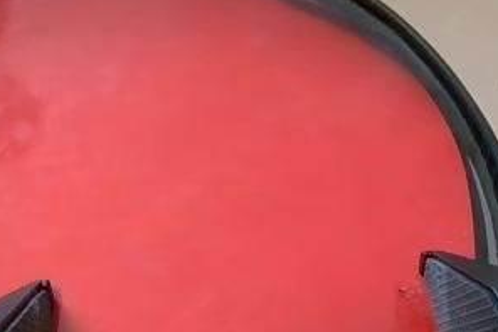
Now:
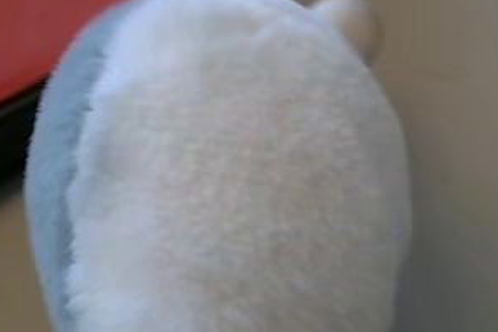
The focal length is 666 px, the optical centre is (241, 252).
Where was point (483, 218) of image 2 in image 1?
out of view
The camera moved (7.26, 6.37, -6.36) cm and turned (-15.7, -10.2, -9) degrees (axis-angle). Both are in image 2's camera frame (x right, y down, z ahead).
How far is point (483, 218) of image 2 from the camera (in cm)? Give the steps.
In image 1: out of view, so can't triangulate
Estimated depth ≈ 19.2 cm
